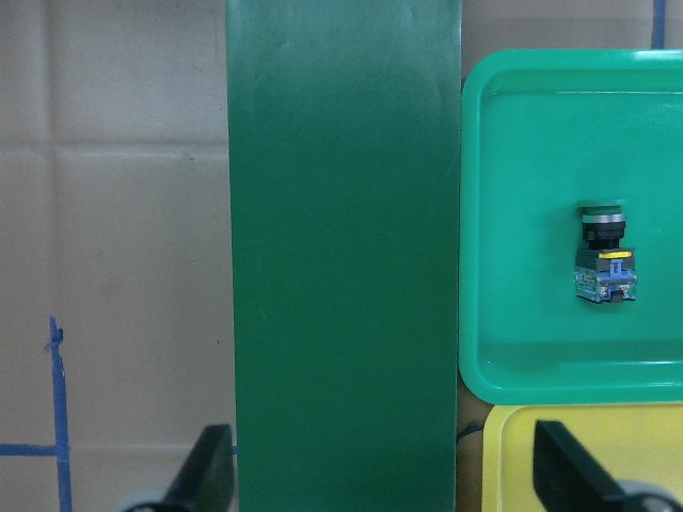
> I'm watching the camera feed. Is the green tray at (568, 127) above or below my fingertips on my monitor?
above
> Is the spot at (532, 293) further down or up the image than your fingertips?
up
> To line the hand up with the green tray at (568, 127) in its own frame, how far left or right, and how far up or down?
right 6.5 inches / up 5.4 inches
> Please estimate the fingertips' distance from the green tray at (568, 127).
roughly 12.7 inches
